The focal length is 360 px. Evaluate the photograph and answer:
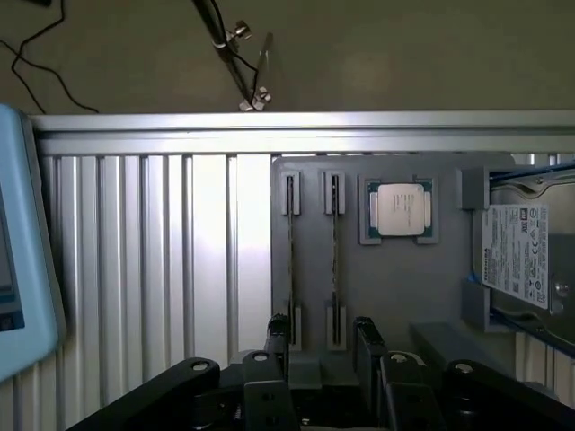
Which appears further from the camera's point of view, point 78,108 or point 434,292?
point 78,108

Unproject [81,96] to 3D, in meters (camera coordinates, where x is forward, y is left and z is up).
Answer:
(1.166, 0.685, 0.410)

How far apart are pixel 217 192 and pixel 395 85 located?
101.0cm

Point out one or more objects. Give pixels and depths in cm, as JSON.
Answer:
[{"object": "hard drive", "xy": [519, 255], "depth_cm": 22.7}, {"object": "ram", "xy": [334, 260], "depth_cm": 29.7}, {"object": "silver processor chip", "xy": [401, 209], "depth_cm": 28.5}, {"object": "tray", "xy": [395, 296], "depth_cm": 29.9}]

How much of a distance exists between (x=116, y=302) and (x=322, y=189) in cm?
20.9

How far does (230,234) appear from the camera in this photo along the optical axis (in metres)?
0.313

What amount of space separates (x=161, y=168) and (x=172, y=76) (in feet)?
3.232

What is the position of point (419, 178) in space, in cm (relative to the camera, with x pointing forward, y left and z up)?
(28.9, -10.8, 3.4)

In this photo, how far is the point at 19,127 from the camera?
28.1 cm

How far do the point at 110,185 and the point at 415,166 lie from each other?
0.266m

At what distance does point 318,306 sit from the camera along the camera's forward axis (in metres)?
0.299

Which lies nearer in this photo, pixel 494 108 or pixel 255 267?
pixel 255 267

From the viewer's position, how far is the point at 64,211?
0.316 metres

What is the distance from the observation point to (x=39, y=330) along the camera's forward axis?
0.278 meters

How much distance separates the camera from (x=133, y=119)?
31.1cm

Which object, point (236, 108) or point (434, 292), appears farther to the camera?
point (236, 108)

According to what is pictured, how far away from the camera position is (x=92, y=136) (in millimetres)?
313

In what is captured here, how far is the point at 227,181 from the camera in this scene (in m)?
0.313
